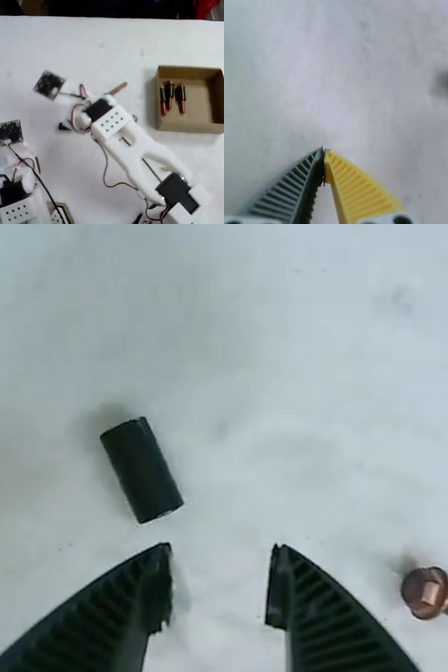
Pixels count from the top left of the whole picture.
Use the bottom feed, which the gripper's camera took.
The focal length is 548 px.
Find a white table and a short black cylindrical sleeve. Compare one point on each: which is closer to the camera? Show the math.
White table: pixel (355, 333), depth ≈ 20.7 cm
Short black cylindrical sleeve: pixel (140, 469), depth ≈ 18.1 cm
Compare the depths: 18.1 < 20.7
Closer to the camera: short black cylindrical sleeve
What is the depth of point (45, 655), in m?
0.093
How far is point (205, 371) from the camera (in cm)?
19.8
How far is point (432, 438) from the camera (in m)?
0.210
